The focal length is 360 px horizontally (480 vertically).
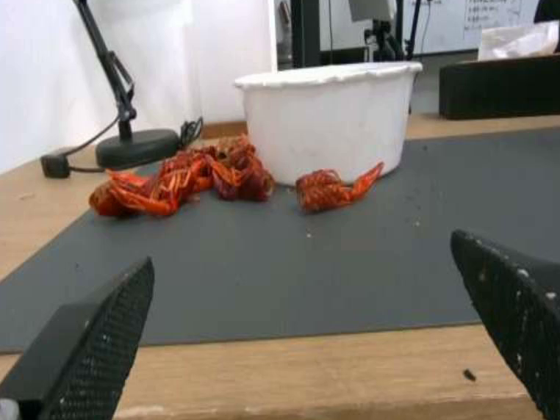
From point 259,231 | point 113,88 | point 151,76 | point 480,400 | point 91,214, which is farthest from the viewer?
point 151,76

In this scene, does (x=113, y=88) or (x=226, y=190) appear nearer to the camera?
(x=226, y=190)

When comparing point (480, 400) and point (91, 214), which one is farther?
point (91, 214)

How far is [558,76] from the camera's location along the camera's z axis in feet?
2.066

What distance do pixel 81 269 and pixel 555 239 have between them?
0.358m

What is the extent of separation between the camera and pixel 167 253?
0.950 ft

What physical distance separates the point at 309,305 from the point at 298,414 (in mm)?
68

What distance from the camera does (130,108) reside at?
606 mm

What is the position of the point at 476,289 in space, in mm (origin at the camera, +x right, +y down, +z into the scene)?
(59, 18, 109)

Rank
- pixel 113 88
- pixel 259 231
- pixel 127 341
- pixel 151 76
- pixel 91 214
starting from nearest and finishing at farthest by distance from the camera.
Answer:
pixel 127 341 < pixel 259 231 < pixel 91 214 < pixel 113 88 < pixel 151 76

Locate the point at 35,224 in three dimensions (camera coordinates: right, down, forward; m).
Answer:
(-0.268, 0.012, 0.379)

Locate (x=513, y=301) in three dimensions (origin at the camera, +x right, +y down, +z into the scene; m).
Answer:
(0.059, 0.017, 0.091)

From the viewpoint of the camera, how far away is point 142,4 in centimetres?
71.3

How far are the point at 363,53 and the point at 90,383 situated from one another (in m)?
2.757

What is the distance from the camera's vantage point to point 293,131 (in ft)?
1.234

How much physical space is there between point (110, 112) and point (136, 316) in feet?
2.493

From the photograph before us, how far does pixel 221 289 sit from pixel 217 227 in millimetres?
94

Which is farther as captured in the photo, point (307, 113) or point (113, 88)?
point (113, 88)

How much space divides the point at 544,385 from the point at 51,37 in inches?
34.67

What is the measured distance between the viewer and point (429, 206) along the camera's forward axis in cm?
33.3

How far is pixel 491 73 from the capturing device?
648mm

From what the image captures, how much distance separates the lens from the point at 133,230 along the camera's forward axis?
33.4cm

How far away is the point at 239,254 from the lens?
11.06 inches
